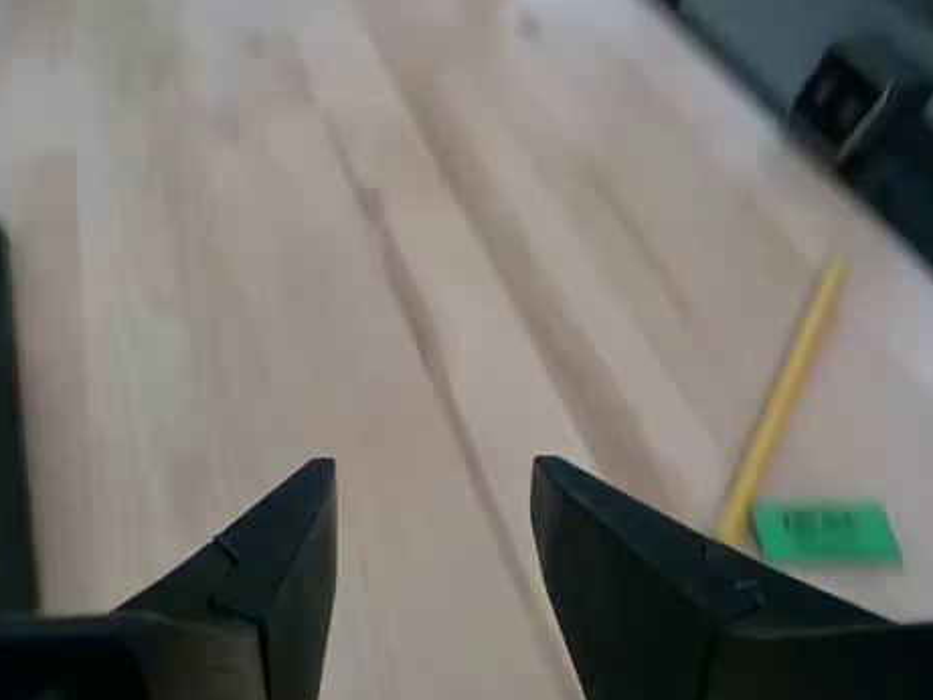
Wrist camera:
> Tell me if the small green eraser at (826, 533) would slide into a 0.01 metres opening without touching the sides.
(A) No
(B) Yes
A
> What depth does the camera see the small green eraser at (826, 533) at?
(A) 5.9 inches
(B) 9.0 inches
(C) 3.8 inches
B
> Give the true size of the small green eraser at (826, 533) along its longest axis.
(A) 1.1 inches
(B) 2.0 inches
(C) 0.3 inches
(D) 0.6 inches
B
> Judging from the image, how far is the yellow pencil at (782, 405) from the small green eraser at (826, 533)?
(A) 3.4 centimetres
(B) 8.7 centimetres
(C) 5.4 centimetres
C
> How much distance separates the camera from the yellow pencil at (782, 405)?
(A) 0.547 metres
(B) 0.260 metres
B
